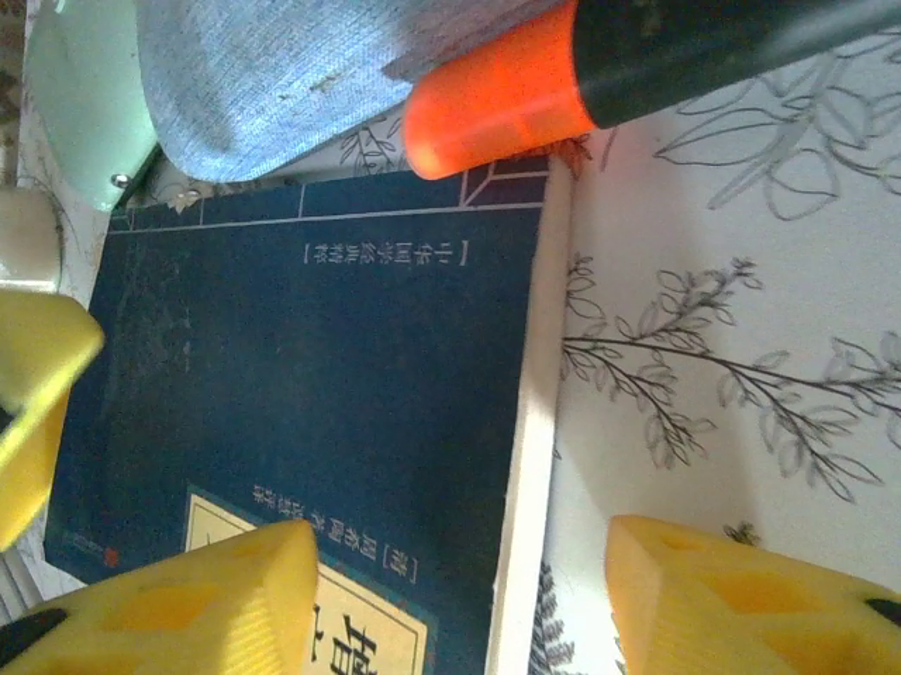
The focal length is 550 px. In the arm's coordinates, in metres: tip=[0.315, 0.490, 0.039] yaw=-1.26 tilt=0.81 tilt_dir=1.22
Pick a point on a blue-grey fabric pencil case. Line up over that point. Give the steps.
Blue-grey fabric pencil case: at (283, 72)
Going straight down, the gripper lands at: (472, 541)
Offset right in the image ≈ -0.026 m
Offset up in the image ≈ 0.085 m
Image right, in the arm's axes = (cos(yaw), sin(yaw)) = (cos(-1.26), sin(-1.26)) = (0.306, -0.952)
Image up, in the arm's axes = (-sin(yaw), cos(yaw)) = (0.952, 0.306)
Move = offset right · image right + offset up · image up = -0.026 · (0.306, -0.952) + 0.085 · (0.952, 0.306) = (0.073, 0.051) m
New position = tip + move = (0.315, 0.490) + (0.073, 0.051) = (0.388, 0.541) m
Length of the move = √(0.073² + 0.051²) = 0.089 m
Already lined up (within 0.02 m)? 0.089 ≥ 0.02, so no
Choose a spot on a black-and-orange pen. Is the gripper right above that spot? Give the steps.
Black-and-orange pen: at (563, 78)
Going straight down, the gripper lands at: (472, 541)
Offset right in the image ≈ 0.024 m
Offset up in the image ≈ 0.071 m
Image right, in the arm's axes = (cos(yaw), sin(yaw)) = (cos(-1.26), sin(-1.26)) = (0.306, -0.952)
Image up, in the arm's axes = (-sin(yaw), cos(yaw)) = (0.952, 0.306)
Move = offset right · image right + offset up · image up = 0.024 · (0.306, -0.952) + 0.071 · (0.952, 0.306) = (0.075, -0.001) m
New position = tip + move = (0.315, 0.490) + (0.075, -0.001) = (0.390, 0.489) m
Length of the move = √(0.075² + (-0.001)²) = 0.075 m
Lined up (within 0.02 m)? 0.075 ≥ 0.02, so no
